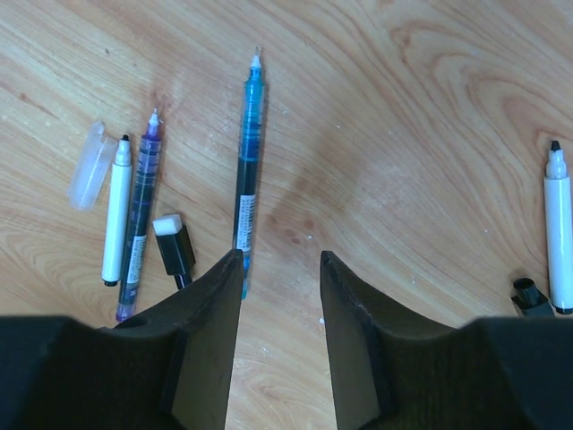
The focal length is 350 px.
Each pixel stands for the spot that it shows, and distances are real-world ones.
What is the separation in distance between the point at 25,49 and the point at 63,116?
1.28 inches

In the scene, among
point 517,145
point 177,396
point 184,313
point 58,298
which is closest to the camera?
point 177,396

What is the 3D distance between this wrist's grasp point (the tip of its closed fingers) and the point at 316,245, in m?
0.038

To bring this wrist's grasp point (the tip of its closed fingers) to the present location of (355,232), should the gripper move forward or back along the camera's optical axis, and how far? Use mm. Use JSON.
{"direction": "forward", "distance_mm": 26}

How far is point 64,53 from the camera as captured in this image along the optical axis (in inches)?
6.30

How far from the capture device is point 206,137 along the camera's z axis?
167 millimetres

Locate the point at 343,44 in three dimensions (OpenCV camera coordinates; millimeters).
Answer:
(25, -71, 147)

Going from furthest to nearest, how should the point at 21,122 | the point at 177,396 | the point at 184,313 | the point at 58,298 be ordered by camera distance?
the point at 58,298 → the point at 21,122 → the point at 184,313 → the point at 177,396

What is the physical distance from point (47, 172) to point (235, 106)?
10.8cm

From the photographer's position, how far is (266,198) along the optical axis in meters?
0.174

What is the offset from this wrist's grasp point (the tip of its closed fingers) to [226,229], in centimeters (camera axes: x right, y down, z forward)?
(-2.4, -1.1, 3.3)

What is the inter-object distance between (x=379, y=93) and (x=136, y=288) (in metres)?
0.161

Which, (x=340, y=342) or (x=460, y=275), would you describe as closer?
(x=340, y=342)

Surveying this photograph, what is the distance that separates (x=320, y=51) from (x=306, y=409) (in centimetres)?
20.6

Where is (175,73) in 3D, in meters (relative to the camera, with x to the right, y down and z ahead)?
(-0.050, -0.063, 0.158)

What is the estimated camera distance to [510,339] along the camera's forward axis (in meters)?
0.033

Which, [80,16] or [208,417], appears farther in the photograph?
[80,16]

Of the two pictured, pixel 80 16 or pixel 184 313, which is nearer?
pixel 184 313

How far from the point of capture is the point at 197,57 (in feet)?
0.508

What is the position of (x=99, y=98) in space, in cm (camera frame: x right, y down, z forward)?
(-8.8, -5.4, 16.5)

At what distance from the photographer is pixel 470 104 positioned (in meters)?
0.150

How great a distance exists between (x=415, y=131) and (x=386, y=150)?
0.050 ft

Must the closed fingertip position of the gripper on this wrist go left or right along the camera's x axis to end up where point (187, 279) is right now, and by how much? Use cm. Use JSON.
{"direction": "left", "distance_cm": 4.5}

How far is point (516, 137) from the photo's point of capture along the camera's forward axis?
15.2 cm

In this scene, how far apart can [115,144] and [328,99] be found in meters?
0.104

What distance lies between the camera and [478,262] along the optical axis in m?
0.173

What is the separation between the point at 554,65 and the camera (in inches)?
5.57
